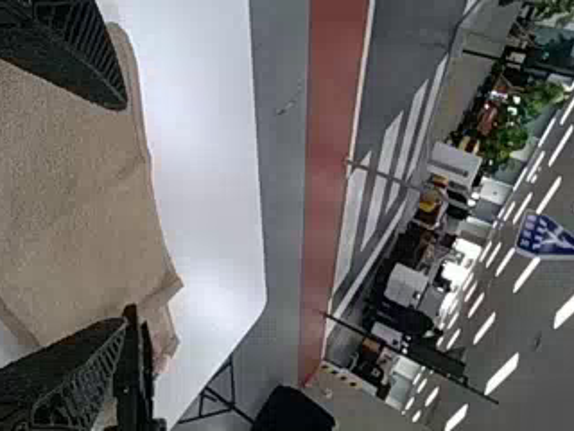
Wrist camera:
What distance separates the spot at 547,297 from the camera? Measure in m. 5.65
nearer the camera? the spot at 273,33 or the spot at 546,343 spot at 273,33
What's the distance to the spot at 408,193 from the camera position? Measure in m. 7.45
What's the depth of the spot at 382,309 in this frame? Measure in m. 8.26
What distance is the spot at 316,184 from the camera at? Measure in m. 3.30
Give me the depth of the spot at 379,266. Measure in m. 7.94
